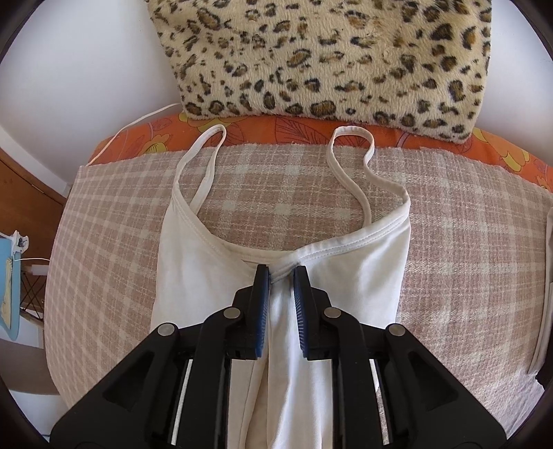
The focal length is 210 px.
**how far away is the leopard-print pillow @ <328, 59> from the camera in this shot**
~0.150 m

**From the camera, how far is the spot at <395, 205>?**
~0.153 m

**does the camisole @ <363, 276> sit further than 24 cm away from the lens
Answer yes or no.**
no

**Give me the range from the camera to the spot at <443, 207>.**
~0.143 m

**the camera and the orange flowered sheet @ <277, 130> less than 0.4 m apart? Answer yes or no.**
yes

